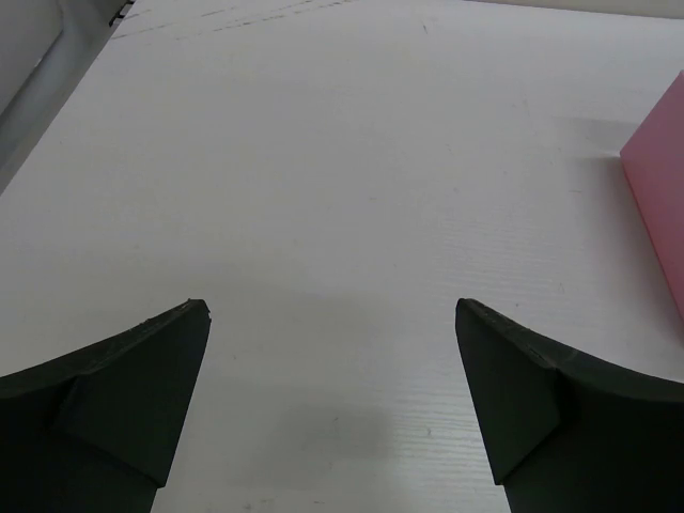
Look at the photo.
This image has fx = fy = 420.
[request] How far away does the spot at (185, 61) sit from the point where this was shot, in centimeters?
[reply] 36.6 cm
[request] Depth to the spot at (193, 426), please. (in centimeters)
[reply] 20.2 cm
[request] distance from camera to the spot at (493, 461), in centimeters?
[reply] 11.5 cm
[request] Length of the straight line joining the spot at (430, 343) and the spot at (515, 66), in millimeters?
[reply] 294 mm
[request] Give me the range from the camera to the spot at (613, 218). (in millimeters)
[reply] 288 mm
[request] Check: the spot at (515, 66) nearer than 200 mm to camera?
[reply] no
